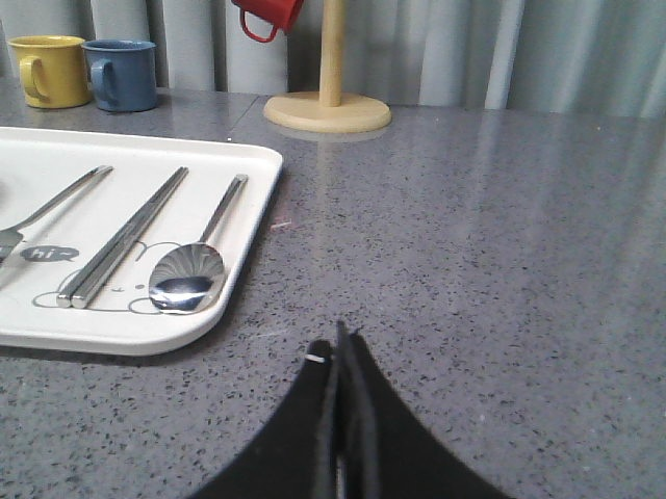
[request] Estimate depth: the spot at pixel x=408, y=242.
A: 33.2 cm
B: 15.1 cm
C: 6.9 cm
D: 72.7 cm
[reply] A
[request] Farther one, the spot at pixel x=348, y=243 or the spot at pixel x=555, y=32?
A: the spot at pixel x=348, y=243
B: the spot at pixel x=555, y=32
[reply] B
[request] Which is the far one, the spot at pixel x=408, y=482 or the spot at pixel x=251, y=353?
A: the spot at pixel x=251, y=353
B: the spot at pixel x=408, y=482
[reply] A
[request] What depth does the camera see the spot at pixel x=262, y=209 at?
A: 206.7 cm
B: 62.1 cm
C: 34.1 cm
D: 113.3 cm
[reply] C
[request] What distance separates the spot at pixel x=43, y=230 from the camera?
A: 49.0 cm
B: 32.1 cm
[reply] B
